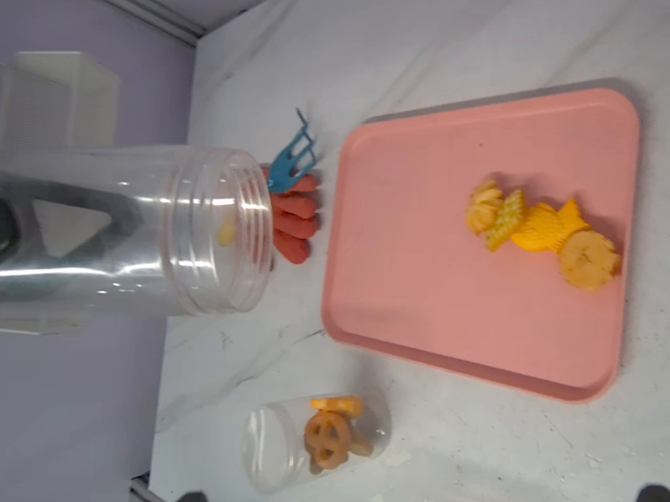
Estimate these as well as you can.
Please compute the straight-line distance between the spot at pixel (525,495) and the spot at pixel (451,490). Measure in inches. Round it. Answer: 3 in.
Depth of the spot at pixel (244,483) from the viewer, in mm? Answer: 590 mm.
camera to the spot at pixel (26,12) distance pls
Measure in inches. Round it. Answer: 28 in.
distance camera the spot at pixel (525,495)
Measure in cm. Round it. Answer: 32 cm.
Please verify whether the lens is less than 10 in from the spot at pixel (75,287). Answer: Yes.
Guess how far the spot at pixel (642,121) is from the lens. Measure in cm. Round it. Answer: 29 cm.
